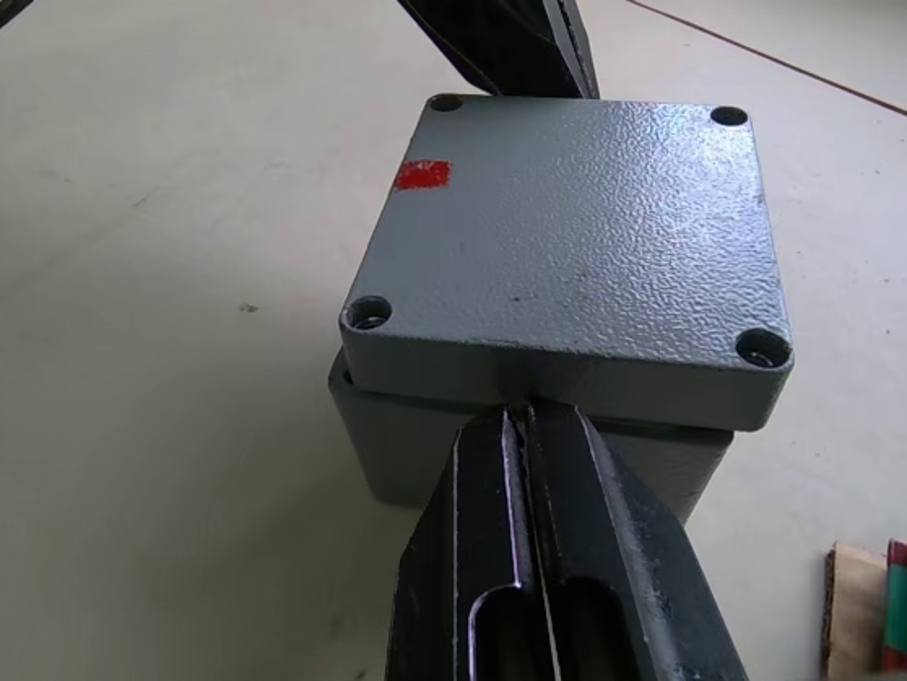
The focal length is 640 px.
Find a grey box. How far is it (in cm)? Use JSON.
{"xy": [400, 434], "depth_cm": 11.3}
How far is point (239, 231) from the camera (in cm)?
19.6
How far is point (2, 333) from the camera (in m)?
0.169
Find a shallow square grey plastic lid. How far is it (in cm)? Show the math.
Position in the image: (571, 251)
Endpoints: (373, 236), (776, 272)
Apparent size = √((776 - 373)² + (272 - 236)²) = 405 px
Physical size ≈ 6.5 cm
Distance from the camera = focal length · physical size / apparent size = 640 · 6.5 / 405 = 10.3 cm
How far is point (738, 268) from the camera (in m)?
0.099
